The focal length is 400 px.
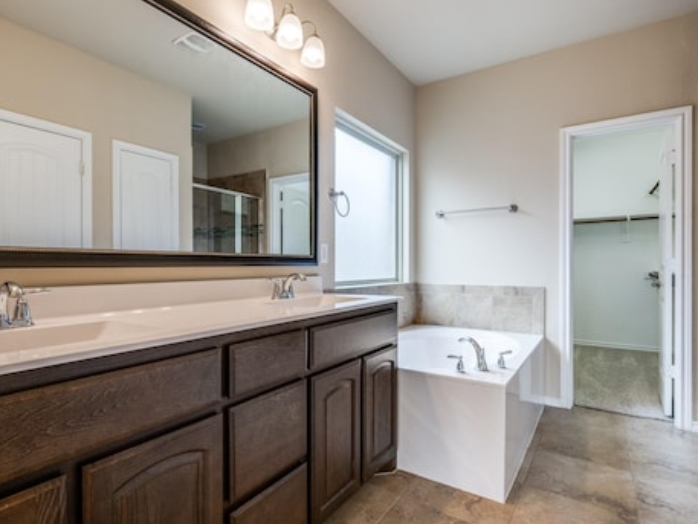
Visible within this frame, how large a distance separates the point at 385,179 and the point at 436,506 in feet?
7.40

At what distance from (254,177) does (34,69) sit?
0.90 metres

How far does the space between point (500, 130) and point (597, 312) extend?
113 inches

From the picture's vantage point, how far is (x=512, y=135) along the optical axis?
3.03 meters

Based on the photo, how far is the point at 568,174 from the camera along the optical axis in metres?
2.82

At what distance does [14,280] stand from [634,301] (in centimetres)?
538

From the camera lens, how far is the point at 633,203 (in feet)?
14.7

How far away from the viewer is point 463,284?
10.5 ft

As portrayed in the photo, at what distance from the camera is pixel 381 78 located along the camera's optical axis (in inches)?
114

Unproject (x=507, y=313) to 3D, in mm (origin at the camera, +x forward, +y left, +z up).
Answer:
(3016, -1190, -391)

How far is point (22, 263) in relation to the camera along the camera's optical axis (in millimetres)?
1084

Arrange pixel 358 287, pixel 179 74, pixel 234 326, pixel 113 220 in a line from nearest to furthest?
pixel 234 326 → pixel 113 220 → pixel 179 74 → pixel 358 287

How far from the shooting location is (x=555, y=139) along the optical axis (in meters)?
2.88

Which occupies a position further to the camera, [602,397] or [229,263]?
[602,397]

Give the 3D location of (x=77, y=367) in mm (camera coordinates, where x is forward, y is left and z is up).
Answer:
(756, 532, -206)

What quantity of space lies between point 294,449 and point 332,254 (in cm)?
125

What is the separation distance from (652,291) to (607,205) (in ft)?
3.45

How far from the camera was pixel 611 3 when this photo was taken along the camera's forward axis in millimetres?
2398

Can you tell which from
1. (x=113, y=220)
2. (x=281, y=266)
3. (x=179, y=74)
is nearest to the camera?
(x=113, y=220)

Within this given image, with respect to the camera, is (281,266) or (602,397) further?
(602,397)

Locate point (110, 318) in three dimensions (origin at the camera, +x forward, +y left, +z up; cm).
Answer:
(118, 73, -17)

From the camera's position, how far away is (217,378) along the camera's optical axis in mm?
1036

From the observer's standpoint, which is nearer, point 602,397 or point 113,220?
point 113,220
